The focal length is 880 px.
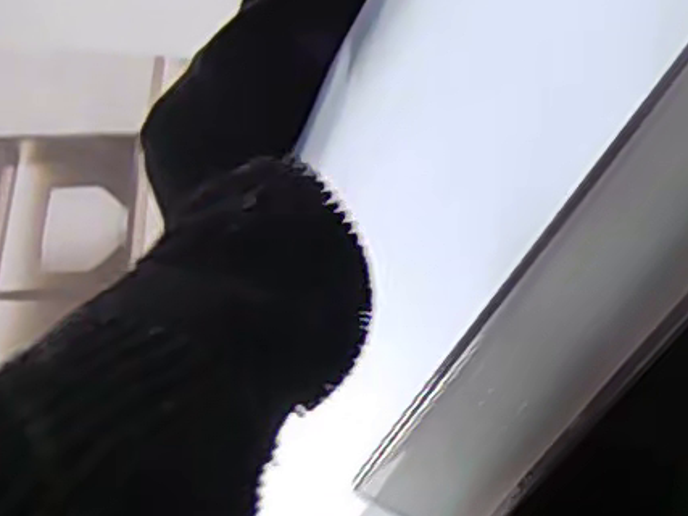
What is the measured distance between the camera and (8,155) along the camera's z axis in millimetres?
1059

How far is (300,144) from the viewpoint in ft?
1.020

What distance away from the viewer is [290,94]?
1.049 feet

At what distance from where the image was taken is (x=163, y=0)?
2201mm

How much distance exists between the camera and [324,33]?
32.2 cm

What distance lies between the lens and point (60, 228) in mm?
995

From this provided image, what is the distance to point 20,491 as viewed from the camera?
0.065 meters

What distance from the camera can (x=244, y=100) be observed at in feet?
1.045
